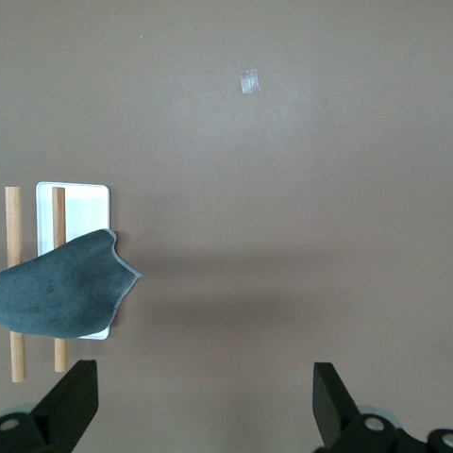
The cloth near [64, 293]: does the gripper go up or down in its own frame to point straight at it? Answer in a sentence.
It's down in the gripper's frame.

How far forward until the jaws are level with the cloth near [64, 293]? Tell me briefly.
Around 28.1cm forward.

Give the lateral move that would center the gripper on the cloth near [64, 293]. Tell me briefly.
About 19.4cm left.

